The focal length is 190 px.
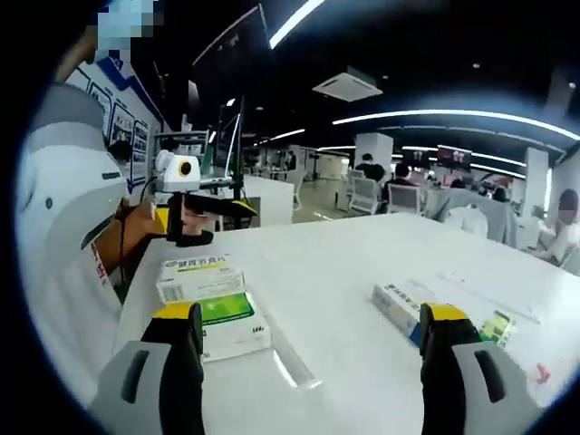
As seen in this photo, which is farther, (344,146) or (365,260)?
(344,146)

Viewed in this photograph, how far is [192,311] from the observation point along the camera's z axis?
0.085 metres

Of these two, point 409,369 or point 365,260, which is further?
point 365,260

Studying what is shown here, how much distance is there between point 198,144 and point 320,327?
195.65 inches

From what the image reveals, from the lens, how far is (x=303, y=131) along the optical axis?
4784 mm

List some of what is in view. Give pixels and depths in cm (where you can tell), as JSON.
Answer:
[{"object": "small green box", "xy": [497, 328]}, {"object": "blue-and-white box", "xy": [403, 306], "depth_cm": 21.5}, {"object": "flat green box", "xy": [227, 322], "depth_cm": 17.2}]

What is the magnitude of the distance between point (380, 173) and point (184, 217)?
2.794m

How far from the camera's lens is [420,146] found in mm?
4219

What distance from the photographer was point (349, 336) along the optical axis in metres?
0.206

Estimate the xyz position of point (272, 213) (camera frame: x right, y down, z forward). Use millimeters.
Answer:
(-403, -85, 2090)

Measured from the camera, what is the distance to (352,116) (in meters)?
4.129

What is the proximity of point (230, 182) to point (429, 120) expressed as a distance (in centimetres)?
488.7

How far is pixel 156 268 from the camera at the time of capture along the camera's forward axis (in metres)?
0.289

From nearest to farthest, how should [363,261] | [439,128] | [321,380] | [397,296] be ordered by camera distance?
1. [321,380]
2. [397,296]
3. [363,261]
4. [439,128]

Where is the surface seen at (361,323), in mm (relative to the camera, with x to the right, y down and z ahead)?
(71, 139, 230)

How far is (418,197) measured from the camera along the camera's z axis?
212.3cm

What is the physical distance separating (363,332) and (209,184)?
0.666m

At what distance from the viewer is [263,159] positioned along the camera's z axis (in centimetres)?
497.4
